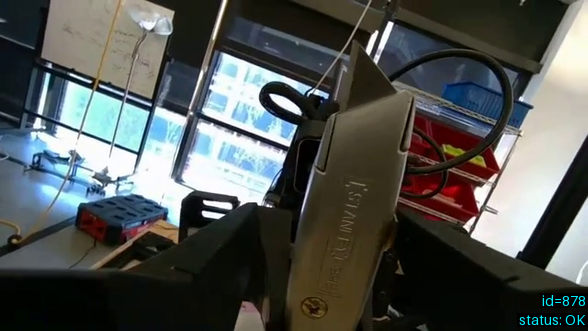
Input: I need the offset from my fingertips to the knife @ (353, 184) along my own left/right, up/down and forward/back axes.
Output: right: 0.9 cm, up: 1.5 cm and back: 0.3 cm
